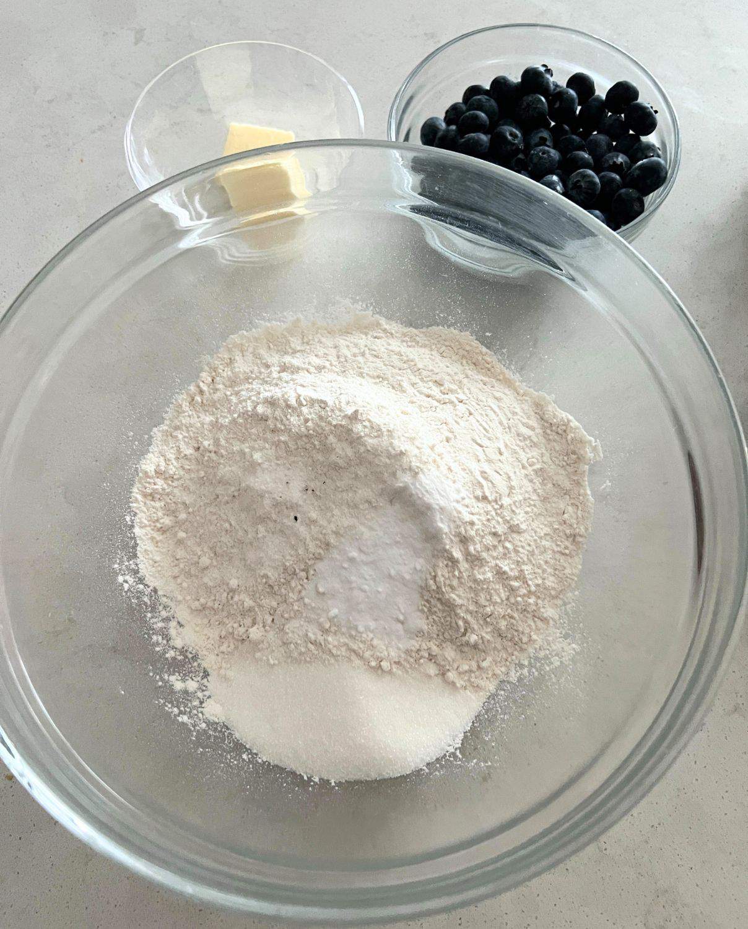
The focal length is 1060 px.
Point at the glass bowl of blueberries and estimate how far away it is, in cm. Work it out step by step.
Position in the image: (549, 115)
Endpoints: (413, 70), (677, 163)
Apparent span = √((677 - 413)² + (163 - 70)²) = 280 px
Physical span ≈ 12.1 cm
Depth = focal length × physical span / apparent span = 1060 × 12.1 / 280 = 45.8 cm
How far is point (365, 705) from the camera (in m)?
0.39
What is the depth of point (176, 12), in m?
0.53
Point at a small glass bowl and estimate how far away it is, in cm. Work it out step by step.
Position in the image: (510, 61)
Endpoints: (418, 64), (675, 111)
Apparent span = √((675 - 418)² + (111 - 64)²) = 261 px
Physical span ≈ 12.0 cm
Depth = focal length × physical span / apparent span = 1060 × 12.0 / 261 = 48.7 cm
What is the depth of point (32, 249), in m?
0.49
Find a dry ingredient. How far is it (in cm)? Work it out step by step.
Position in the image: (358, 537)
Endpoints: (277, 760), (437, 329)
Apparent span = √((437 - 277)² + (760 - 329)²) = 460 px
Physical span ≈ 17.1 cm
Depth = focal length × physical span / apparent span = 1060 × 17.1 / 460 = 39.4 cm
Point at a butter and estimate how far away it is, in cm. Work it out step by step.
Position in the image: (263, 174)
Endpoints: (239, 122), (283, 217)
Apparent span = √((283 - 239)² + (217 - 122)²) = 105 px
Physical span ≈ 4.2 cm
Depth = focal length × physical span / apparent span = 1060 × 4.2 / 105 = 42.4 cm
